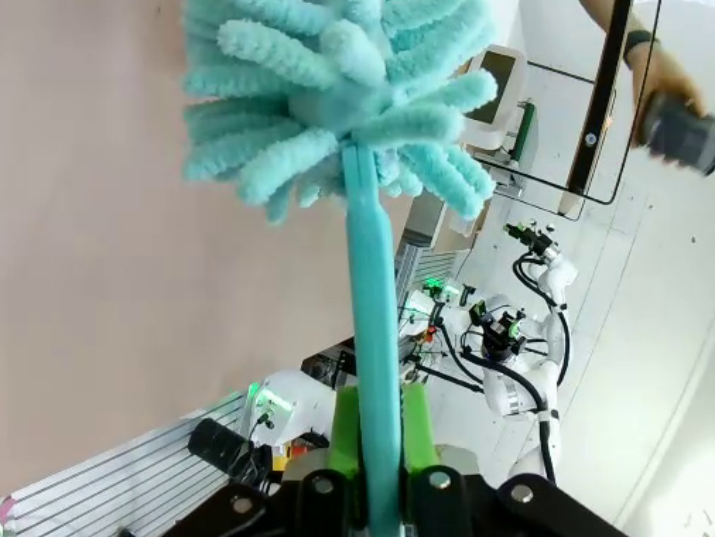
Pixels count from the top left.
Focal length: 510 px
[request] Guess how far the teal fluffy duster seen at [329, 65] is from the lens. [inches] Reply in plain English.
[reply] That's 4.3 inches.
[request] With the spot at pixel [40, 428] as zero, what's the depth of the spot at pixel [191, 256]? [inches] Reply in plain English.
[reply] Around 5.5 inches deeper.
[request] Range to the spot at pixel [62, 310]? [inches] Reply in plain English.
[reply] Maybe 14.8 inches.
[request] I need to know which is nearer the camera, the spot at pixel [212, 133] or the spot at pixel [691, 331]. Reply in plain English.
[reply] The spot at pixel [212, 133] is nearer.
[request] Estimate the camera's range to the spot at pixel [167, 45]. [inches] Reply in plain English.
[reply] Roughly 15.0 inches from the viewpoint.
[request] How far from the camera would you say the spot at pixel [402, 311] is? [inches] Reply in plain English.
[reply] Its depth is about 87.2 inches.
